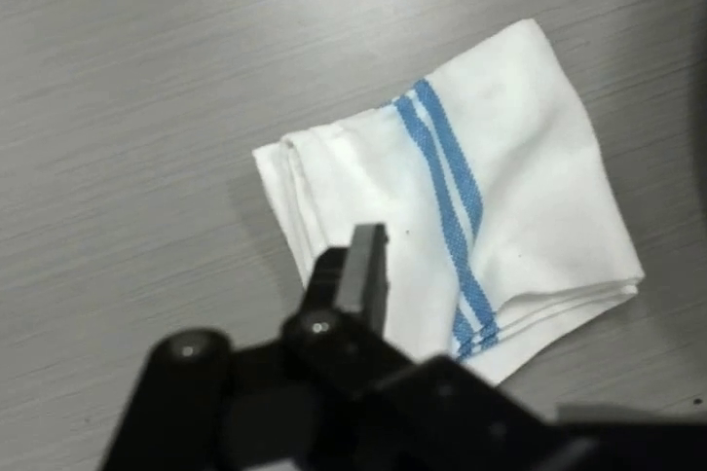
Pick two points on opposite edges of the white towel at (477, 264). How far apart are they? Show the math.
Actual span ≈ 15.4 cm
Opposite edges: (396, 98), (525, 362)
Apparent span = √((525 − 396)² + (362 − 98)²) = 294 px
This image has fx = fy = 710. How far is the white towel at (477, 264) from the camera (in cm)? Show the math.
Distance from the camera = focal length × actual span ÷ apparent span = 710 × 15.4 ÷ 294 = 37.2 cm
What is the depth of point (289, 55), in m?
0.39
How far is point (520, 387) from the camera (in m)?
0.38
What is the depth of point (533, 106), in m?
0.38
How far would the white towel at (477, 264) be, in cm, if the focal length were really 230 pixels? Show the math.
Distance from the camera = focal length × actual span ÷ apparent span = 230 × 15.4 ÷ 294 = 12.0 cm
